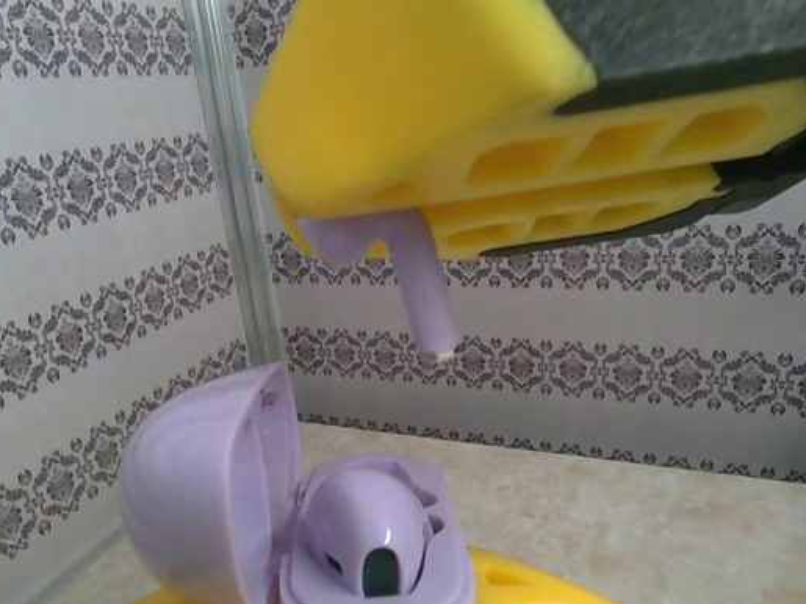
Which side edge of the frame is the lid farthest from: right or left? Right
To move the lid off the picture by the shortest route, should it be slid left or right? Left
